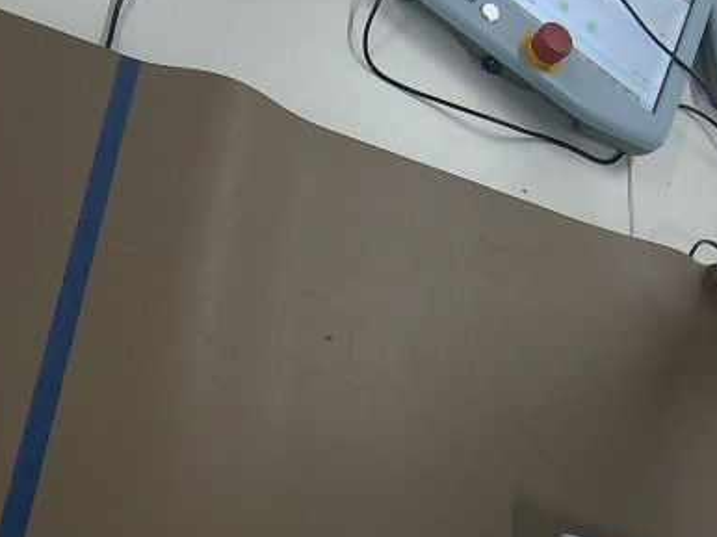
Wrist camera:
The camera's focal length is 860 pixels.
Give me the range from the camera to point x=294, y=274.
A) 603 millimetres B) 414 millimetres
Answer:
B
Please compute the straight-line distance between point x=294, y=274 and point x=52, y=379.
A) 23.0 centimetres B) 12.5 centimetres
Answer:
B
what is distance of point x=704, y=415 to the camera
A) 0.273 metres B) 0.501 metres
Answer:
B
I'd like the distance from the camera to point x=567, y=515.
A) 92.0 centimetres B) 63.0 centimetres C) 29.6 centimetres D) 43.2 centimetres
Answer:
D
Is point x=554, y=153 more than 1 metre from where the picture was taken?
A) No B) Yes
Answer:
A
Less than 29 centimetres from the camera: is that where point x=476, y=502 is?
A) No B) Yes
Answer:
A
